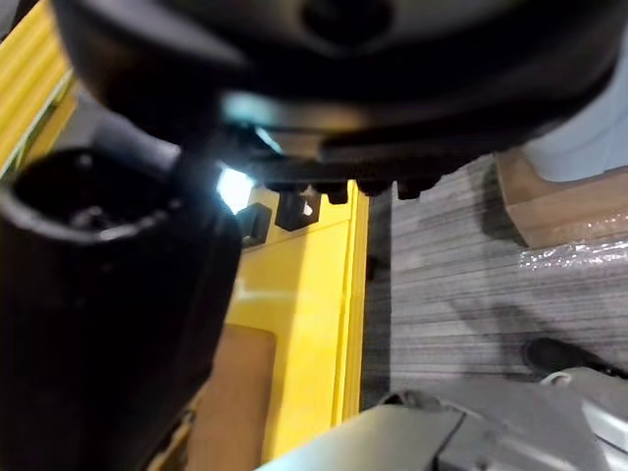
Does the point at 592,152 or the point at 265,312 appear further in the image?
the point at 265,312

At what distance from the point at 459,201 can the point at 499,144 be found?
72.4cm

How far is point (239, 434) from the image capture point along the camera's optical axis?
581 mm

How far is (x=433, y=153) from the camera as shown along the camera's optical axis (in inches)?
2.39

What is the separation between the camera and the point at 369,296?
30.88 inches

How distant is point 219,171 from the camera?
2.48 inches

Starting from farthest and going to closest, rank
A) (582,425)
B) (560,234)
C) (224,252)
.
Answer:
1. (560,234)
2. (582,425)
3. (224,252)

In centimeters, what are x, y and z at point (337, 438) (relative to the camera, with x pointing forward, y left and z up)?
(10.3, -0.6, -6.8)

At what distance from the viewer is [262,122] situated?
0.170 ft

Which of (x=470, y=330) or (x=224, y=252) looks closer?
(x=224, y=252)

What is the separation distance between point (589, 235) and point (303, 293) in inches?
21.83

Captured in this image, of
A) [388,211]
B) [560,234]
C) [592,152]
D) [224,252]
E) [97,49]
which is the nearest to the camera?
[97,49]

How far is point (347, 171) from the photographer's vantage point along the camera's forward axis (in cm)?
6.8

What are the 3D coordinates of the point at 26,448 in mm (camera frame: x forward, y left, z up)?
(37, 39, -27)

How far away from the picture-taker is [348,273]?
621 mm

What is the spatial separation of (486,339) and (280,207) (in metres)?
0.544

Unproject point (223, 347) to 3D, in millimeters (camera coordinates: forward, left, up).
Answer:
(580, 191, -204)

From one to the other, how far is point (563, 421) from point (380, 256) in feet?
2.185

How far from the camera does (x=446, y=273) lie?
0.682m

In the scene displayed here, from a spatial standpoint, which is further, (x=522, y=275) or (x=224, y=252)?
(x=522, y=275)

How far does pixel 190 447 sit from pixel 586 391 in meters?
0.559

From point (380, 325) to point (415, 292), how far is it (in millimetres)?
120

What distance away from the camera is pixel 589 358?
1.603 ft
